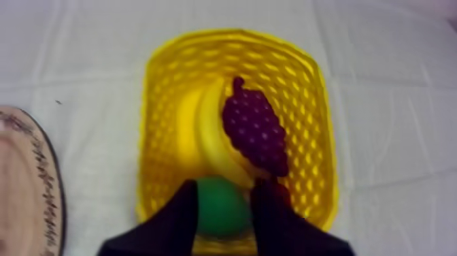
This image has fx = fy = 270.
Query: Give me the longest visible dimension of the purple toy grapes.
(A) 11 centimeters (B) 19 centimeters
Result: A
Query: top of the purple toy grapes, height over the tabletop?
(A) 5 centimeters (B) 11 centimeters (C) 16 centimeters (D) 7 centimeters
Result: A
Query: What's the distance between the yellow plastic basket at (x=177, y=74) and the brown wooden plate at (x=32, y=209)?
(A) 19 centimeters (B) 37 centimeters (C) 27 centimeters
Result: C
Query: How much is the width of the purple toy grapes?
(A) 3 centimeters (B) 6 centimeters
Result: B
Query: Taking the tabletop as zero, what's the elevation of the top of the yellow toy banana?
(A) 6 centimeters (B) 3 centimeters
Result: B
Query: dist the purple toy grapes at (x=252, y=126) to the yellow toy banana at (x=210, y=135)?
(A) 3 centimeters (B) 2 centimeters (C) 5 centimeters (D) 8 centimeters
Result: C
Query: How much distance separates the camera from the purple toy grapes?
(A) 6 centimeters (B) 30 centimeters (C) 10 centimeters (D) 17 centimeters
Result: B
